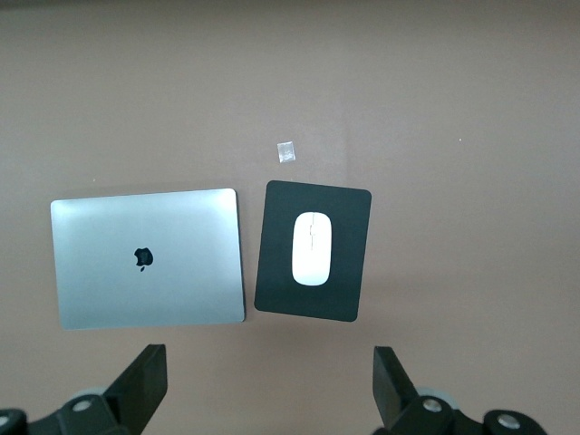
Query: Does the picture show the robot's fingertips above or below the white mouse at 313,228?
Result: Below
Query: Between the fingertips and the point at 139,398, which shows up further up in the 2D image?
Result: The fingertips
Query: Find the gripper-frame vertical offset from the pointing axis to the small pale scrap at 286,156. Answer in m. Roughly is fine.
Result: 0.13 m up
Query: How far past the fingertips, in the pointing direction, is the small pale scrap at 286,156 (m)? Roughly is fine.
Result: 0.40 m
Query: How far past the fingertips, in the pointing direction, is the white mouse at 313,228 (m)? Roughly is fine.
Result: 0.37 m
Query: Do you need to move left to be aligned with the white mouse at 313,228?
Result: Nope
